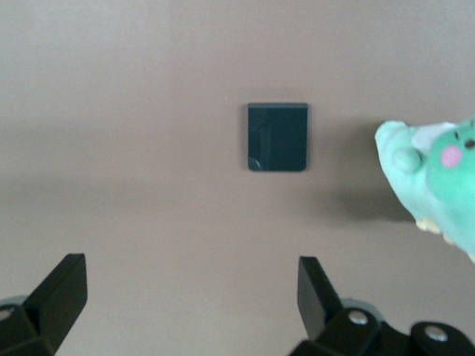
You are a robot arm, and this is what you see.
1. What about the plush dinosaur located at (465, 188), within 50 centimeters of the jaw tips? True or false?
true
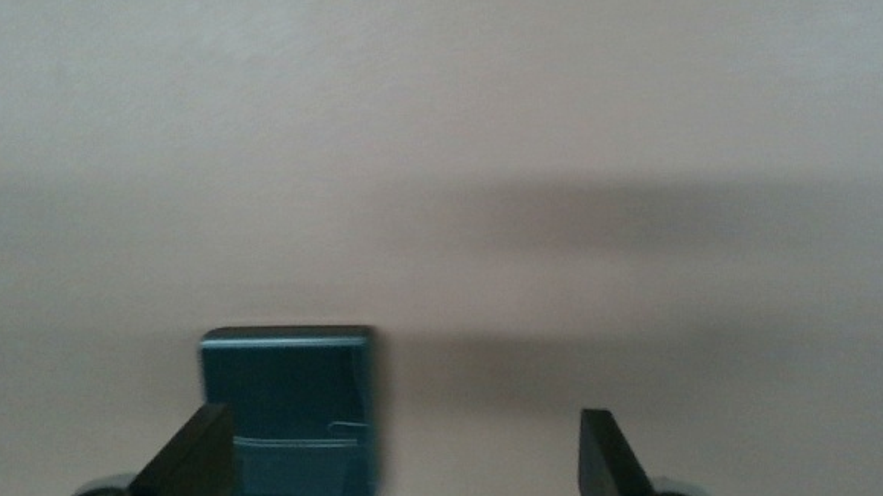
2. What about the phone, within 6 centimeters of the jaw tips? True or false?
false
